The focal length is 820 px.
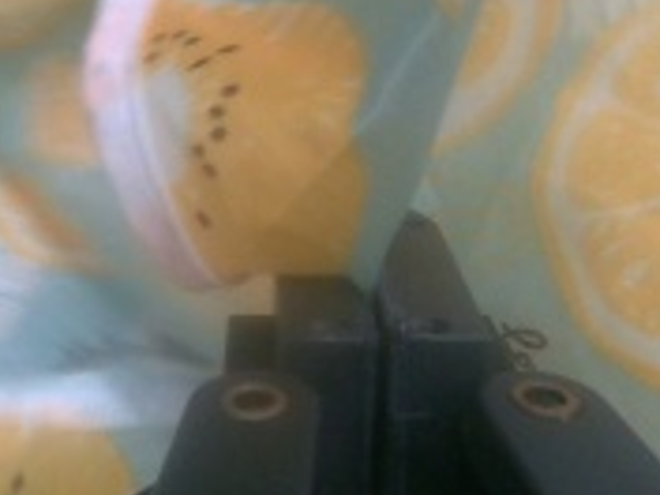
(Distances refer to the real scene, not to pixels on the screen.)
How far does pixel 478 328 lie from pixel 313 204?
0.05m

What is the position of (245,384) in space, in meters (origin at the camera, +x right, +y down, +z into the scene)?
(-0.008, 0.013, 0.080)

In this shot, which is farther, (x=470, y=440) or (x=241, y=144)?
(x=241, y=144)

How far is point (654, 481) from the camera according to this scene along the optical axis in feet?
0.23

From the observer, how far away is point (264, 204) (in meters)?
0.13

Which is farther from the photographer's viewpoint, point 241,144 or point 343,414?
point 241,144

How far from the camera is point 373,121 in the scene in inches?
5.57

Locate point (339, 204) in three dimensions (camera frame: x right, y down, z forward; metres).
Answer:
(0.001, -0.007, 0.130)

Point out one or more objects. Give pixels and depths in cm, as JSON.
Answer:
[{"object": "cloth", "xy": [271, 133], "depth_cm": 14.0}]

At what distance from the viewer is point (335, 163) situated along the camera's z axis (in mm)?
136

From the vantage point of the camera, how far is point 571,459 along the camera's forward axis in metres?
0.07

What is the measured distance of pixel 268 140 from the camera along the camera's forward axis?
0.14 meters

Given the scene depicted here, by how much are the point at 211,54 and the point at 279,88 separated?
0.01 m

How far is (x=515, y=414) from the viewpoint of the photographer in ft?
0.25

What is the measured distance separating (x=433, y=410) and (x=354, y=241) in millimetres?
44

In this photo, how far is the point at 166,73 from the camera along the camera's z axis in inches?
5.67

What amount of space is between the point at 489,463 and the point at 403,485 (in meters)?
0.01
